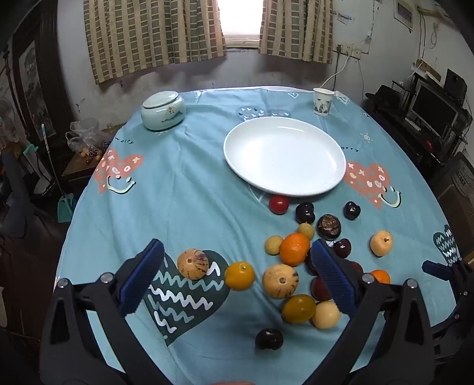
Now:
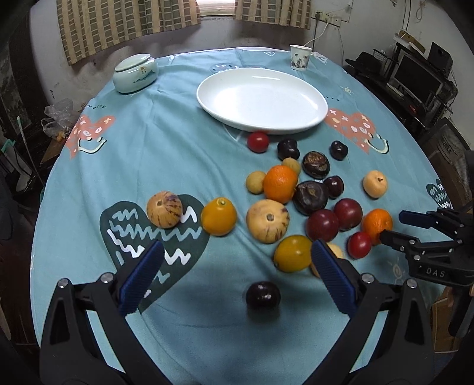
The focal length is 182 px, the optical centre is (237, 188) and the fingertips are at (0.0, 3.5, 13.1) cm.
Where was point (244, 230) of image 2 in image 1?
[260, 286]
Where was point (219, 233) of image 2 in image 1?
[239, 289]
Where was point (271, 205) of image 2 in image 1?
[285, 269]
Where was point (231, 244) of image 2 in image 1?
[248, 296]
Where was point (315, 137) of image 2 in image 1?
[331, 197]
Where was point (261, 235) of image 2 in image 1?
[273, 293]
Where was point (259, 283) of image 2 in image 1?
[267, 330]
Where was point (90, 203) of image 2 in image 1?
[122, 245]
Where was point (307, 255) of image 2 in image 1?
[309, 312]
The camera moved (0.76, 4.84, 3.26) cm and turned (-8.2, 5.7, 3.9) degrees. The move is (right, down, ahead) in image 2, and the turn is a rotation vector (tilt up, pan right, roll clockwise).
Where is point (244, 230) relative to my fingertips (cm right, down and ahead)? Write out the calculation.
Match in image 1: (260, 286)
Lens distortion: too large to triangulate
Estimated depth ~ 19.8 cm
Right of the camera = (x - centre x) * depth / focal length = (244 - 237) * 19.8 / 182 = 0.8 cm
Down from the camera = (y - centre y) * depth / focal length = (230 - 188) * 19.8 / 182 = 4.6 cm
From the fingertips = (right, down, depth) - fingertips = (0.8, 4.6, 19.8) - (0.0, 3.5, 13.1) = (0.8, 1.1, 6.7) cm
If I closed now, would that point be between the fingertips? no
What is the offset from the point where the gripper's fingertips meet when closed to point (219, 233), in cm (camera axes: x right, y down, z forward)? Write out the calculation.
Match in image 1: (239, 289)
Lens distortion: too large to triangulate
Estimated depth ~ 18.1 cm
Right of the camera = (x - centre x) * depth / focal length = (219 - 237) * 18.1 / 182 = -1.8 cm
Down from the camera = (y - centre y) * depth / focal length = (233 - 188) * 18.1 / 182 = 4.5 cm
From the fingertips = (right, down, depth) - fingertips = (-1.8, 4.5, 18.1) - (0.0, 3.5, 13.1) = (-1.8, 1.0, 5.0) cm
If I closed now, would that point be between the fingertips? no
